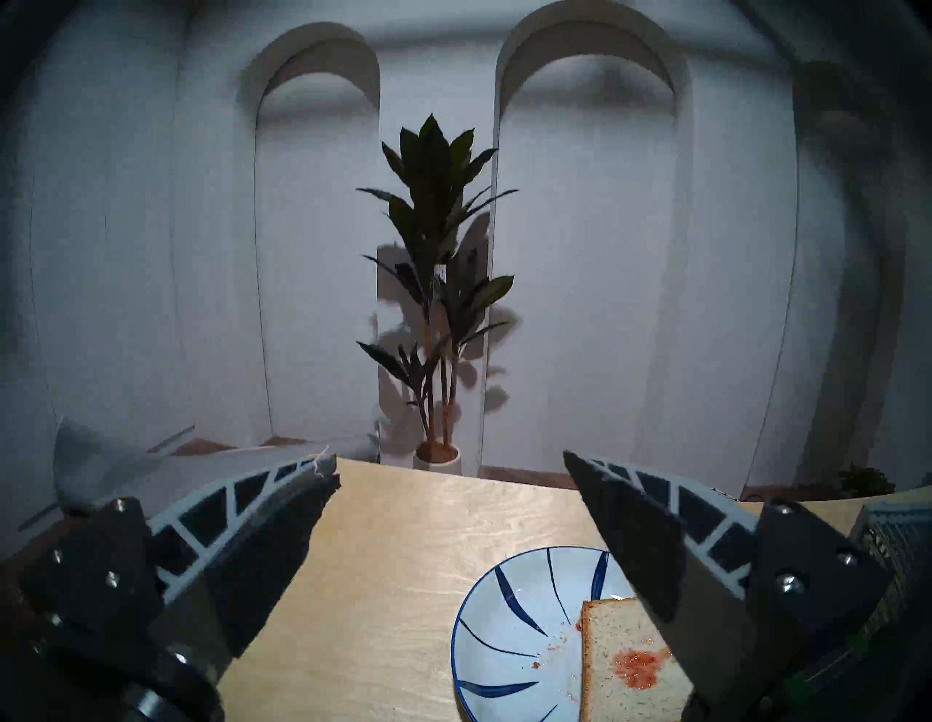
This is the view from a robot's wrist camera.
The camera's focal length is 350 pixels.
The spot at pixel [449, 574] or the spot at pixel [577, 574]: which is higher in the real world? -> The spot at pixel [577, 574]
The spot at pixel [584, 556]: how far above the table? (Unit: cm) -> 3.6 centimeters
